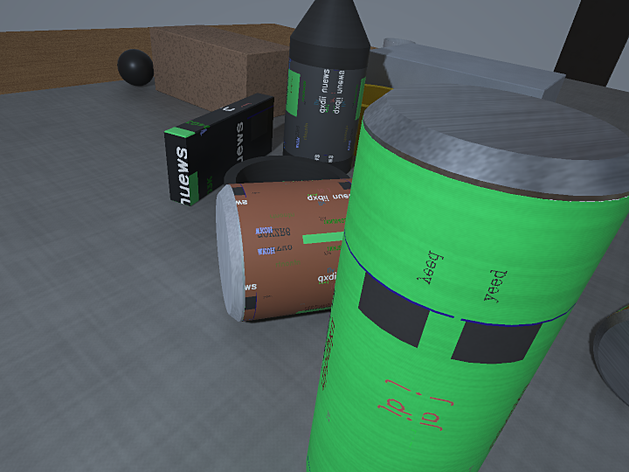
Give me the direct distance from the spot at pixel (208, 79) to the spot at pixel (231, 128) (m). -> 0.175 metres
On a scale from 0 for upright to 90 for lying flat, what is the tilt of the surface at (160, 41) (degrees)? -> 0 deg
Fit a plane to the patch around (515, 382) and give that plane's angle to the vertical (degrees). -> 0 deg
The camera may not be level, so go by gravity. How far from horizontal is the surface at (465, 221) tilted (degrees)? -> 90 deg
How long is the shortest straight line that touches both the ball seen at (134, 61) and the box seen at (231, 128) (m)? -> 0.218 metres
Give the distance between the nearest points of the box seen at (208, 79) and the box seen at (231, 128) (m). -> 0.063 metres
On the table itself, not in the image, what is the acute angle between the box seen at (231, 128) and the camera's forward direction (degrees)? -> 19 deg
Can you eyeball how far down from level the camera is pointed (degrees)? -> 33 deg
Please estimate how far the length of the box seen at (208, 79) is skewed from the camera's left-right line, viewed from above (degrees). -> 38 deg
